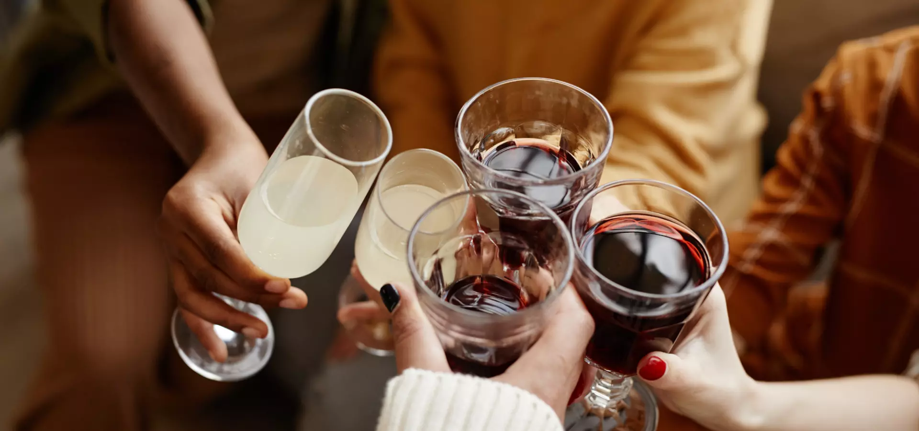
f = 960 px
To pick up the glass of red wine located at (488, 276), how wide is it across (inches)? Around 3.4 inches across.
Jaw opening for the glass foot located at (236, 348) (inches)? It measures about 2.7 inches.
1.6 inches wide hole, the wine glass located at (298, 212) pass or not no
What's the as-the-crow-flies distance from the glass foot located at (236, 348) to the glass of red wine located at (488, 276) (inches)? ~10.3 inches
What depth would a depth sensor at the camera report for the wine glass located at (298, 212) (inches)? The depth is 19.6 inches.
